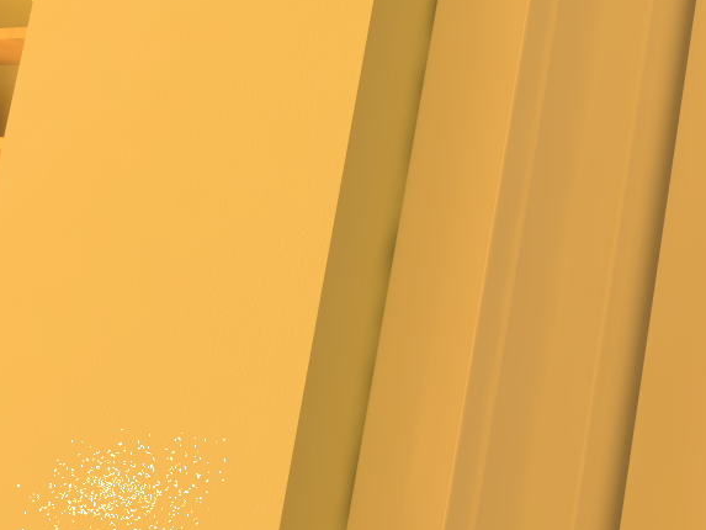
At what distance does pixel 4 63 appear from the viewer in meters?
4.42

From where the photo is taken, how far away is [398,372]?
2.17 ft

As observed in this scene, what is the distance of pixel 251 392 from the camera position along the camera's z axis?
0.65 m

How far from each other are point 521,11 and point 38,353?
16.0 inches

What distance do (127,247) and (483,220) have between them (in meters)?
0.25

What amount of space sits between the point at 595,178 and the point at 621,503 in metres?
0.21

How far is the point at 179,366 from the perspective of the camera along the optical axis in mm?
693

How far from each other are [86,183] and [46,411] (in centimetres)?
16

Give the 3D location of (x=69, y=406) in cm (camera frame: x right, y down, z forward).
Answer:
(-19, 9, 75)

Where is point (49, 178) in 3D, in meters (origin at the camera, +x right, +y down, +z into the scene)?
(-0.22, -0.06, 0.81)

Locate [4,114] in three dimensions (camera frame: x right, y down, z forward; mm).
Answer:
(-1385, -603, 4400)

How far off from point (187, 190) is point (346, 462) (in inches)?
8.0

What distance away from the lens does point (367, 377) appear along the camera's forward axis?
672 millimetres

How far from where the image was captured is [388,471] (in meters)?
0.66

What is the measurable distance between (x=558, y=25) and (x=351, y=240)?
0.61ft

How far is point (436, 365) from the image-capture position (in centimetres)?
65

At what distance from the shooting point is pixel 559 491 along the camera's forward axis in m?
0.68

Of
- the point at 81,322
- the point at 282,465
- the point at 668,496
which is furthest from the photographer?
the point at 81,322

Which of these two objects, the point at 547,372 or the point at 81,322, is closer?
the point at 547,372

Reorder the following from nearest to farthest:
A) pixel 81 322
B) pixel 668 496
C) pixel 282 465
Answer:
1. pixel 282 465
2. pixel 668 496
3. pixel 81 322

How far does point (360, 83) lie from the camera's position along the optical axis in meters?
0.64

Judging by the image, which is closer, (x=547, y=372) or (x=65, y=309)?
(x=547, y=372)
